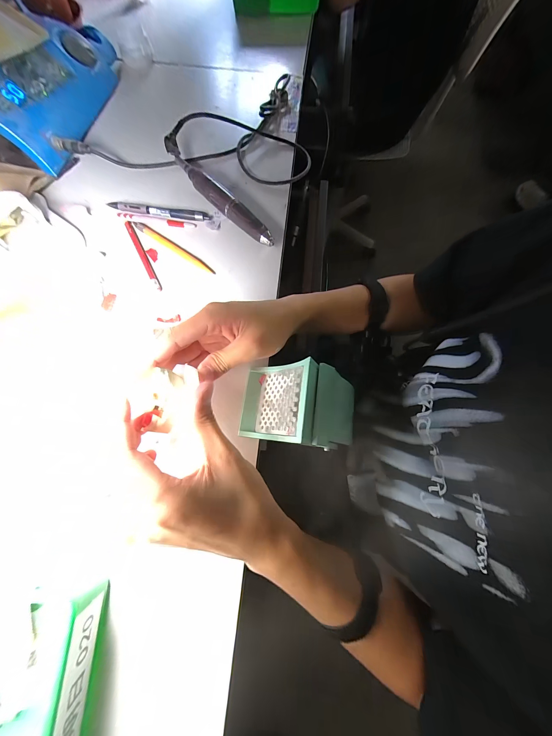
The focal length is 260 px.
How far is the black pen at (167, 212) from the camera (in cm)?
35.9
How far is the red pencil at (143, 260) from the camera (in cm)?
33.9
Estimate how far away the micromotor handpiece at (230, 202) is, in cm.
35.6
